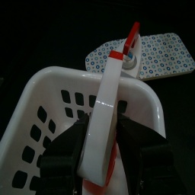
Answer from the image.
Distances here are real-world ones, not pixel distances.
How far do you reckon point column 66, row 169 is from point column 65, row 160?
0.004 m
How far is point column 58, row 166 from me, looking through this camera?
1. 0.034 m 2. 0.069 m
2.
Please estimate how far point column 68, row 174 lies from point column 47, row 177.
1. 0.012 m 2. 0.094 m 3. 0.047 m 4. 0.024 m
1.
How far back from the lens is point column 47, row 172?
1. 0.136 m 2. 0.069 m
2.
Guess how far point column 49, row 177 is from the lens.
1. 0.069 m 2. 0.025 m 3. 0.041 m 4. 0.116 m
1.
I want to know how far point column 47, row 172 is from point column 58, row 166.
0.007 m
